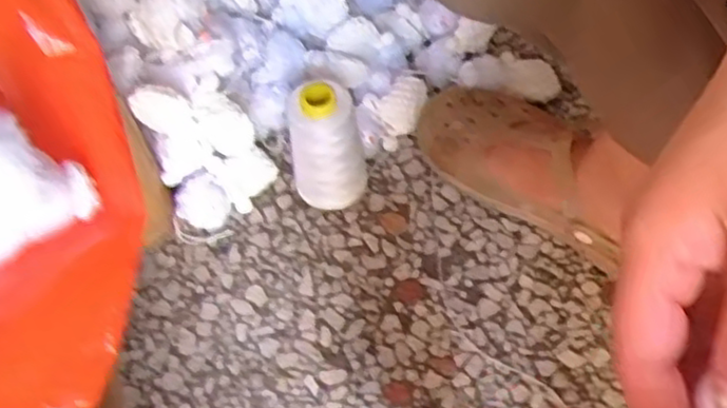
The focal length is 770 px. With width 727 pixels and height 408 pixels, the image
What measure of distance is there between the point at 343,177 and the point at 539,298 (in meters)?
0.172

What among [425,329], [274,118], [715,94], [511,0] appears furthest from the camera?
[274,118]

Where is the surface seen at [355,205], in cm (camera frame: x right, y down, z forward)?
(-0.7, 0.1, 61.1)

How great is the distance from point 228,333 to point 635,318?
39.5 centimetres

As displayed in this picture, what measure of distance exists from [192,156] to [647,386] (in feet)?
1.406

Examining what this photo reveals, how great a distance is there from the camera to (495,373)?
0.536 metres

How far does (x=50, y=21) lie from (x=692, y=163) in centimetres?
19.1

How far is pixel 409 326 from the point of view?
1.830ft

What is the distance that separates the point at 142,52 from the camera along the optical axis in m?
0.562

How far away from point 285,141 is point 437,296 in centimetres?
19.0

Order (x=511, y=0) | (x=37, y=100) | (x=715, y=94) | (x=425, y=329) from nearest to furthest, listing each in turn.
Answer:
(x=715, y=94)
(x=37, y=100)
(x=511, y=0)
(x=425, y=329)

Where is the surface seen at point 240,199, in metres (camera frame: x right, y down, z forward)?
(-0.097, -0.003, 0.609)

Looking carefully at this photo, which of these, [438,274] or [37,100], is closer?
[37,100]

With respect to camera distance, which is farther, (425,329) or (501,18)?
(425,329)

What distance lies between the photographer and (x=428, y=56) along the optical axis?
0.659 m

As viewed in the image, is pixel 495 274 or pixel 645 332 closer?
pixel 645 332

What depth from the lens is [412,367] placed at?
1.776 feet

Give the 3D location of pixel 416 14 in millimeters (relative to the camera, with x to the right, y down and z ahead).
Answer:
(46, -165, 664)

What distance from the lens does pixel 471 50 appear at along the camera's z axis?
65.2cm

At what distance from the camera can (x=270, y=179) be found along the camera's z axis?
0.625 m

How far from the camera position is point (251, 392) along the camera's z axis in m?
0.538

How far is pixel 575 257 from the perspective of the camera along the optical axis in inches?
22.86

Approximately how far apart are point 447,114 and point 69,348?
0.433 meters
